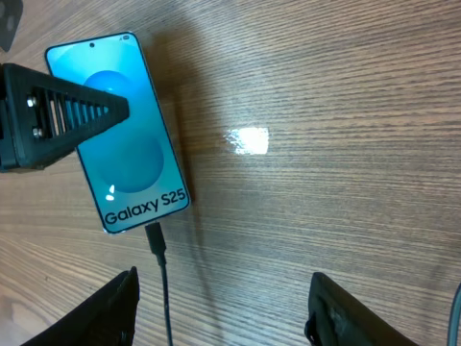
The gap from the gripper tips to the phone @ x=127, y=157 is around 16cm.
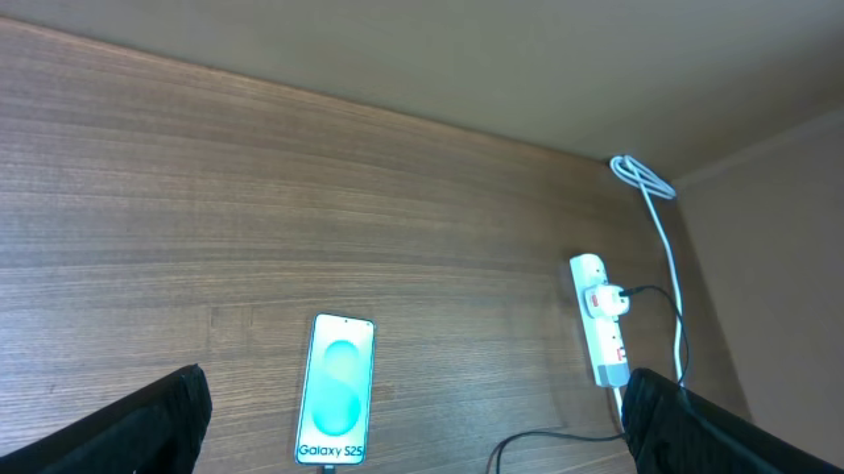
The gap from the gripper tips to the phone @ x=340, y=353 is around 38cm.
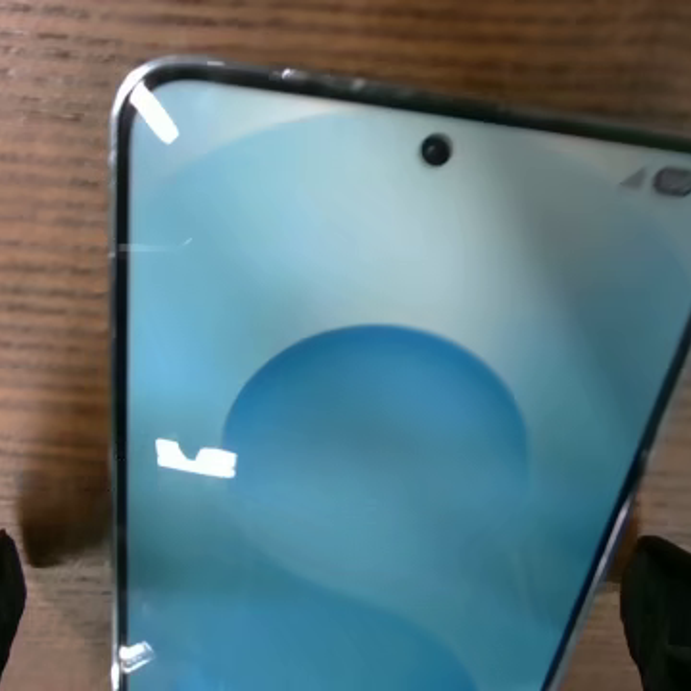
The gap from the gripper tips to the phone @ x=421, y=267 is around 5cm.
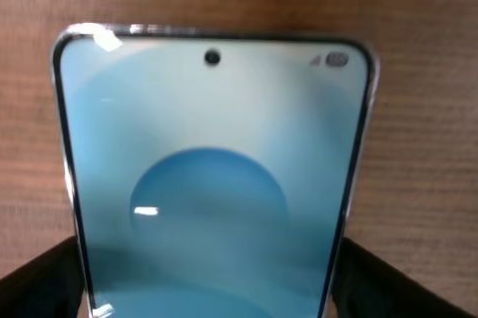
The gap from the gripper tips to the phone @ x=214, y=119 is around 4cm.
